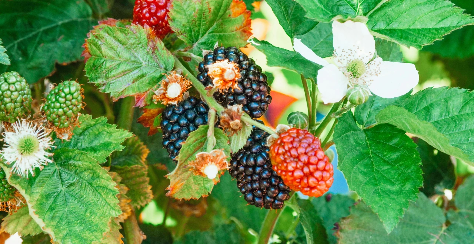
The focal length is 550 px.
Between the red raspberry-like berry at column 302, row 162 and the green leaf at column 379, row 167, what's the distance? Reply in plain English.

They're about 35 mm apart.

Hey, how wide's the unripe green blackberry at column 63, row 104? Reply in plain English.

About 11 mm.

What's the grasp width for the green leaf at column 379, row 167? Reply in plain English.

27 mm or so.

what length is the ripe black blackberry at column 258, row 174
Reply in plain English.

I make the ripe black blackberry at column 258, row 174 about 24 mm.

